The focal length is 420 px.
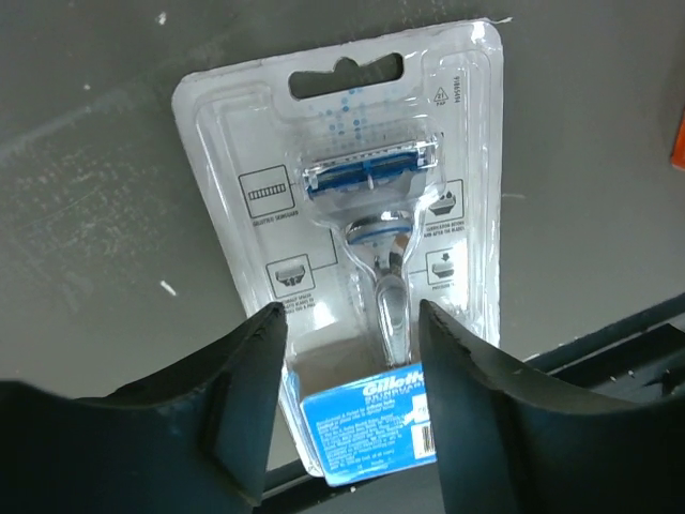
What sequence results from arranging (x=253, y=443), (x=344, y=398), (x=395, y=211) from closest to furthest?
(x=253, y=443) → (x=395, y=211) → (x=344, y=398)

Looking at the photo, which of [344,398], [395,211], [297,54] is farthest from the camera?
[344,398]

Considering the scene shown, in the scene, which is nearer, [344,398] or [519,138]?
[519,138]

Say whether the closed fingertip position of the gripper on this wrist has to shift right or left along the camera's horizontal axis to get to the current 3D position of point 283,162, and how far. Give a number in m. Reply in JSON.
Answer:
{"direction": "left", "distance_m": 0.023}

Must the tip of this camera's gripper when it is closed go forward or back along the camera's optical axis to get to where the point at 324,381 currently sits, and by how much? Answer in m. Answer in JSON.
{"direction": "forward", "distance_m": 0.039}

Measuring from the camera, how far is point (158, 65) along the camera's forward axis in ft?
0.397

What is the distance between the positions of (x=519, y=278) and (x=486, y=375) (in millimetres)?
111

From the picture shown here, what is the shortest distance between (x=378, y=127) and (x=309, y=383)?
0.374 ft

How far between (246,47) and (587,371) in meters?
0.231

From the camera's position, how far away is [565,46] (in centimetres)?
13.7

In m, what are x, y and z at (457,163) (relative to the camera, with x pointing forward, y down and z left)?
(0.148, -0.033, -0.039)

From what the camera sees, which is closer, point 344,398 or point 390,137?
point 390,137

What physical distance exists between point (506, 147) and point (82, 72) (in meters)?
0.138

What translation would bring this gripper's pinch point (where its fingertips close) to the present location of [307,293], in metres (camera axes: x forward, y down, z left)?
(0.017, -0.005, 0.017)

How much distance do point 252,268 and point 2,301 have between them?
8.9 centimetres

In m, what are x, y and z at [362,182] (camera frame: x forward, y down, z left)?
(0.139, -0.025, -0.005)

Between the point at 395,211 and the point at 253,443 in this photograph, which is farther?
the point at 395,211

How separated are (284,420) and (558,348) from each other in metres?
0.148

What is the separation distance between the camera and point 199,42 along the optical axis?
4.72 inches

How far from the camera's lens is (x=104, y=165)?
13.2cm

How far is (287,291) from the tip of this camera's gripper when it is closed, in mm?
29

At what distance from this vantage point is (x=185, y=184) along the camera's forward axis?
13.9cm

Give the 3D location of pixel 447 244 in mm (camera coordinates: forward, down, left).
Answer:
(164, -5, -39)

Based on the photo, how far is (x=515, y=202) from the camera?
16.3 centimetres

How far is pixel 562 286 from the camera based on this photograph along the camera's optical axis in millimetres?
187

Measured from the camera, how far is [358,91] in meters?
0.131

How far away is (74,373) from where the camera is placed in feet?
0.552
